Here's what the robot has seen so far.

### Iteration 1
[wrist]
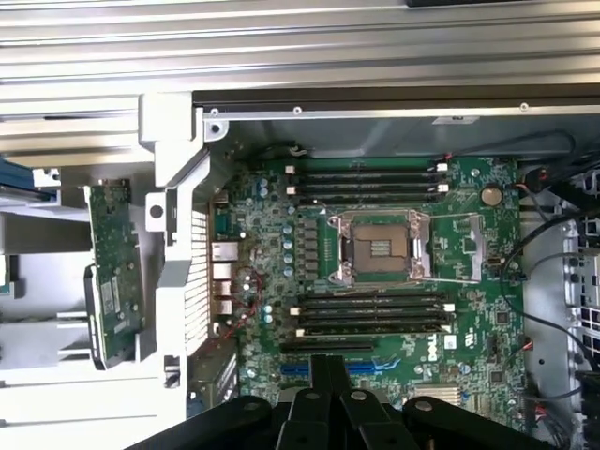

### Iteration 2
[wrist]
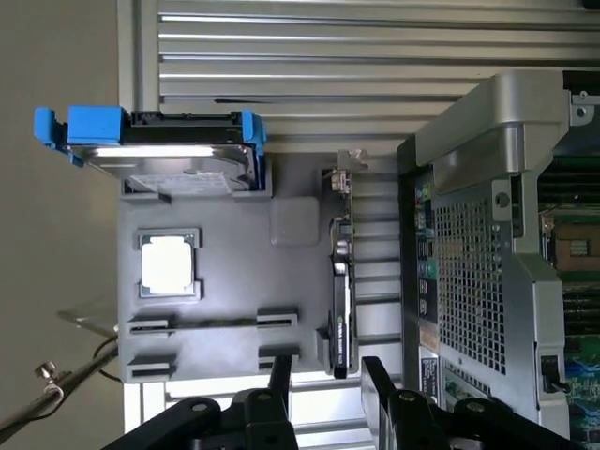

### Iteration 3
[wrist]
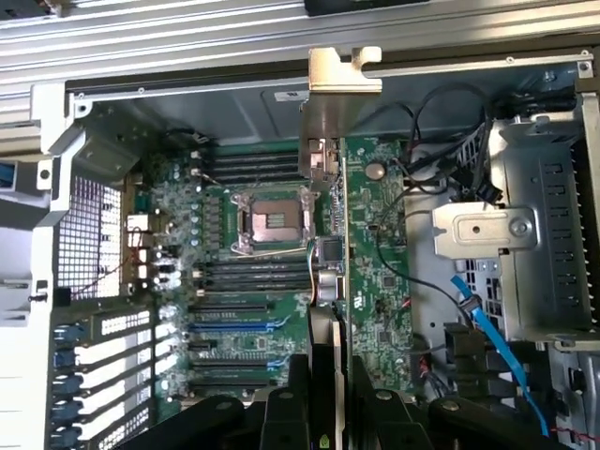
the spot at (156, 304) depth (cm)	42.2
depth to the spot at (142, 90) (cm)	28.7
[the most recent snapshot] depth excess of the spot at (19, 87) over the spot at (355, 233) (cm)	8.5
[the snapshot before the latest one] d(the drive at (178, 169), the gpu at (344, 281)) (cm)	13.9
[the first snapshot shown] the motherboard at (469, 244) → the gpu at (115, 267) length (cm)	33.5
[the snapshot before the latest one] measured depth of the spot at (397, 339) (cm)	35.9
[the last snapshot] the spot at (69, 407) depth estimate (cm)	29.3
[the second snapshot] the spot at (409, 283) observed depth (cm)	34.8
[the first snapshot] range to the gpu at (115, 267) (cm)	32.3
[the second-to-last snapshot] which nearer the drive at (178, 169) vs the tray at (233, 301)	drive
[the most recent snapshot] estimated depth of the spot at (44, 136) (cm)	29.3
